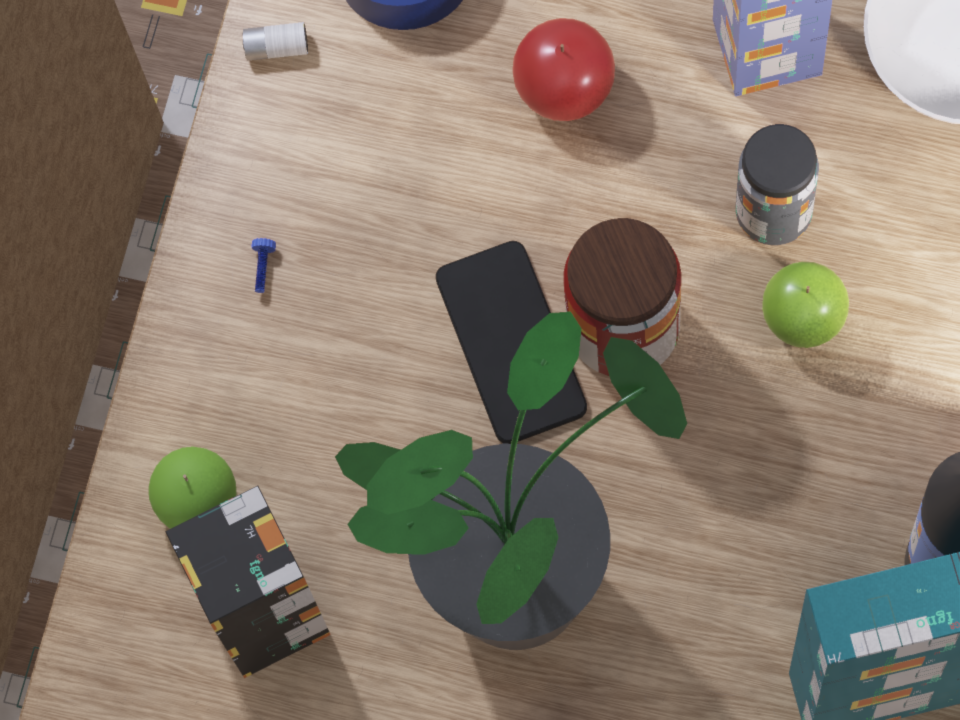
Say how far the jar @ (623, 289) is from the battery @ (275, 41). roughly 0.39 meters
Camera distance of the bolt @ (263, 252)? roughly 2.42 meters
How far is the jar @ (623, 289) from where the picture was taken? roughly 2.26 meters
